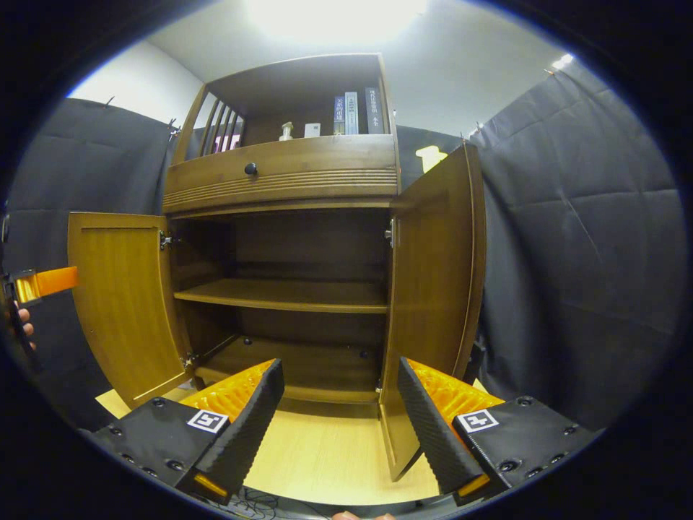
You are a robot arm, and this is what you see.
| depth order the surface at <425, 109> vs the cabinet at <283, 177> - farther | surface at <425, 109> |
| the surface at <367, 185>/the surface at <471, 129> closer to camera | surface at <367, 185> |
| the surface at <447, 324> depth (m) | 0.171 |
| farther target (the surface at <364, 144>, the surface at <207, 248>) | surface at <207, 248> |
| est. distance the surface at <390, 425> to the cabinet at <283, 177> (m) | 0.588 |
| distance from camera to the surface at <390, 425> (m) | 0.332 |
